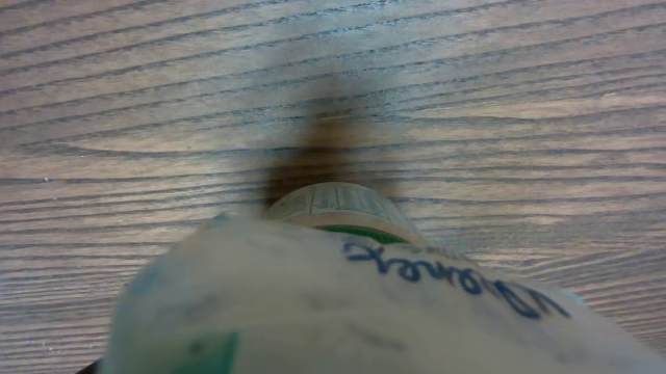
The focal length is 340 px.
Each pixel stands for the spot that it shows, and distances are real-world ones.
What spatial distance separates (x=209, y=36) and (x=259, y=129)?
0.129ft

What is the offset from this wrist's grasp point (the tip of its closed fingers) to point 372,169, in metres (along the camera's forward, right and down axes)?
(0.049, 0.017, -0.041)

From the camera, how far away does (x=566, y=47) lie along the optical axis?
134mm

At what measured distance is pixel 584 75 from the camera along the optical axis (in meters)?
0.14

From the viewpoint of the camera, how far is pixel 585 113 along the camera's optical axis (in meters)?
0.14

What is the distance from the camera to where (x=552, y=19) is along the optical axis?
0.13 m

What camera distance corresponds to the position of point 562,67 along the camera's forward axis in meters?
0.14

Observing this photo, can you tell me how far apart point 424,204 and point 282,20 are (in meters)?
0.10

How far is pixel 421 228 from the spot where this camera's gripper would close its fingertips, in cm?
7.2

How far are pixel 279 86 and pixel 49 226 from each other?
0.12m

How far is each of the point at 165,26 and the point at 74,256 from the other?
109 mm

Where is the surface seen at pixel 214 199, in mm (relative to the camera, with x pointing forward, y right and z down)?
(146, -51, 5)

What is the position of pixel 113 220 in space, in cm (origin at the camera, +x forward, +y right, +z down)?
(14.7, -9.6, 1.4)

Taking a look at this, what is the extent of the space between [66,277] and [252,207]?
9.4 cm

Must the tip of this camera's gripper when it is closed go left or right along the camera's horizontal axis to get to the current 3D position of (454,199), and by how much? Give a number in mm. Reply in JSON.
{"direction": "right", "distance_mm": 54}

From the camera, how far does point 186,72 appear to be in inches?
5.20

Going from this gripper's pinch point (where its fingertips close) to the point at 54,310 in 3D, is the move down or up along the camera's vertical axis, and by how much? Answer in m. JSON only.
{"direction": "down", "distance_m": 0.024}

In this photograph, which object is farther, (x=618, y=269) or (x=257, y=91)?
(x=618, y=269)

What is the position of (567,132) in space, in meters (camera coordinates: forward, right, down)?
(0.143, 0.100, -0.024)

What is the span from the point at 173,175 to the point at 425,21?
120 mm

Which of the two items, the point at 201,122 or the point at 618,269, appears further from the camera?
the point at 618,269

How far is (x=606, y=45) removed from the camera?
134 millimetres

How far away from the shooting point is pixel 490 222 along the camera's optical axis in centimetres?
15.3

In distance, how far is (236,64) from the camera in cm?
13.2
